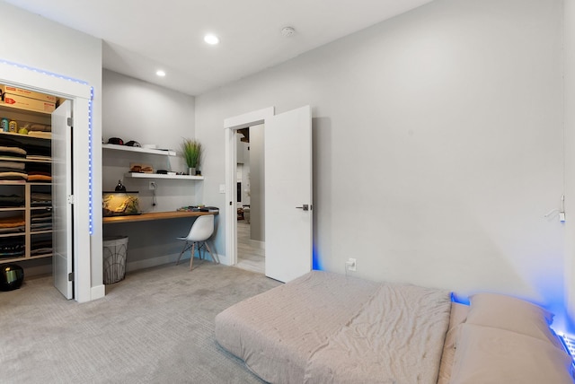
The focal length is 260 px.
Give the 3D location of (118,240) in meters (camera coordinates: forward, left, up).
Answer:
(3.24, 2.13, -0.62)

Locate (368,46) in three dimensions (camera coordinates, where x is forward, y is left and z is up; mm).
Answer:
(2633, -830, 1491)

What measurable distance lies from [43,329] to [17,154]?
2.50 m

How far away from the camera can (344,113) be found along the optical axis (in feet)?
9.20

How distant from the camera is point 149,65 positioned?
3.43 m

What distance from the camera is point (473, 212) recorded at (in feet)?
6.91

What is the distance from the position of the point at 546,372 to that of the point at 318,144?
2465 millimetres

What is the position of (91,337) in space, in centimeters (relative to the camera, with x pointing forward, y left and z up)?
(201, 153, -114)

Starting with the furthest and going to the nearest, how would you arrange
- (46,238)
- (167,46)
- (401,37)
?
(46,238) → (167,46) → (401,37)

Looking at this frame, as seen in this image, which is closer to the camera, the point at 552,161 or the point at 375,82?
the point at 552,161

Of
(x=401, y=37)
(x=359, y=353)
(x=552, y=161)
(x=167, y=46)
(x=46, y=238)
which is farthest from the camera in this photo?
(x=46, y=238)

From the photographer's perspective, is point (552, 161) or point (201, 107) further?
point (201, 107)

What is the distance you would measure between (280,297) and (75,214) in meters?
2.29

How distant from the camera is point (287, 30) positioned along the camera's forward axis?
104 inches

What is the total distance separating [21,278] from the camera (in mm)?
3080

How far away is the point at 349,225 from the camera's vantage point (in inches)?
110

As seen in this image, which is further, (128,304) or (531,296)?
(128,304)

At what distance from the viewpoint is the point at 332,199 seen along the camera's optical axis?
2920mm

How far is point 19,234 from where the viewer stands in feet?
10.8

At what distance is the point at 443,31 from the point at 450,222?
165 centimetres

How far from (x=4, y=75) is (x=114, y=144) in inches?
49.7

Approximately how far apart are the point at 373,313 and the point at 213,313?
146cm

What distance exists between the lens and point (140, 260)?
390cm
